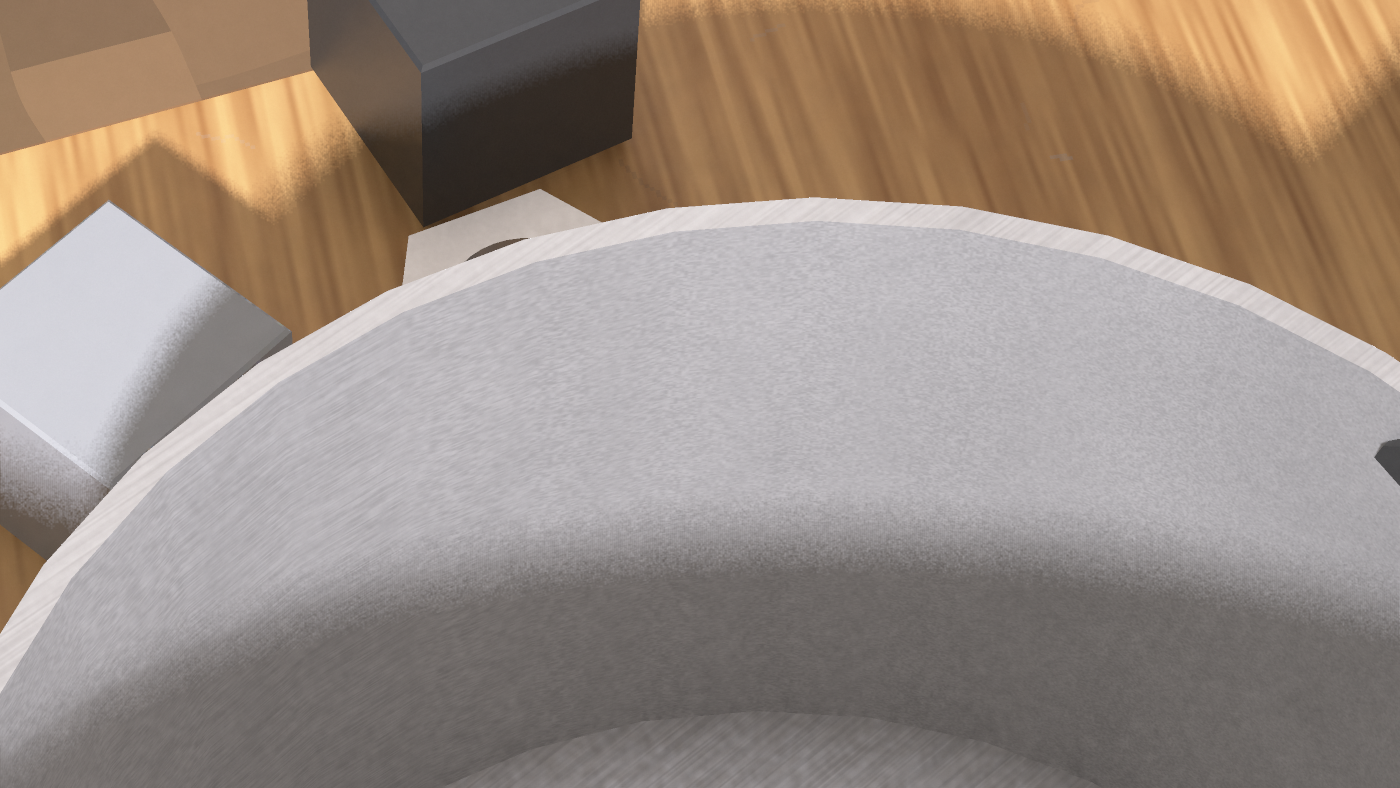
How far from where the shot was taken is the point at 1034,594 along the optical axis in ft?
1.266

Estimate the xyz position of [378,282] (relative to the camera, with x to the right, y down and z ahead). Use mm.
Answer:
(-42, -15, 452)

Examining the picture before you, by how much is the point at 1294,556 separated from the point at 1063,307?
0.038 meters

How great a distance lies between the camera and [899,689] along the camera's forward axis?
407 millimetres

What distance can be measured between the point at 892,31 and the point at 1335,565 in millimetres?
151

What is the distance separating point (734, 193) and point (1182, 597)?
0.372ft

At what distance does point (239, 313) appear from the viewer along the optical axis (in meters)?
0.410

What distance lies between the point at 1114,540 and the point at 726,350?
50 millimetres

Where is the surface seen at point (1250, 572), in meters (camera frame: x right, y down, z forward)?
(0.059, 0.019, 0.365)

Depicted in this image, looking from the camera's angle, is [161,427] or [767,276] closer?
[767,276]

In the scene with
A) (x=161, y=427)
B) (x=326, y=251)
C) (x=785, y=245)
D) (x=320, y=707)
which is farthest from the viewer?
(x=326, y=251)

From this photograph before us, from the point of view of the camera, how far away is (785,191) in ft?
1.527

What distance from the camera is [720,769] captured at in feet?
1.337

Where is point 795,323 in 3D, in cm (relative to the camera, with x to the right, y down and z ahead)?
(1.0, -0.7, 35.3)

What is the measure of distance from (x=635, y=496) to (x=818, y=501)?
0.021 m

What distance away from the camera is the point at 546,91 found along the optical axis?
449 mm

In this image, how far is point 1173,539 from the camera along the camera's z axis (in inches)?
14.51

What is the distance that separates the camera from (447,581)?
1.217 feet

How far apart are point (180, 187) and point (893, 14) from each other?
0.340ft

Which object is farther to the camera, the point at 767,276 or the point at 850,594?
the point at 850,594

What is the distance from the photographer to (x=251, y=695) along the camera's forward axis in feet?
1.177

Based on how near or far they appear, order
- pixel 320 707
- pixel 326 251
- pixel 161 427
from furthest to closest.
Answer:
pixel 326 251, pixel 161 427, pixel 320 707

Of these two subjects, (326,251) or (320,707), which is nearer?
(320,707)
